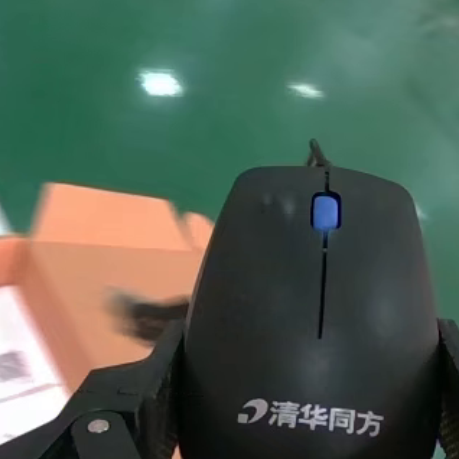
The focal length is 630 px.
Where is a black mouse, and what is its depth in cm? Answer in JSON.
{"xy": [309, 361], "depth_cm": 12.4}
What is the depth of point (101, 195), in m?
0.47
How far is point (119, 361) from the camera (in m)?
0.40
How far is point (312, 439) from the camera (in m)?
0.12
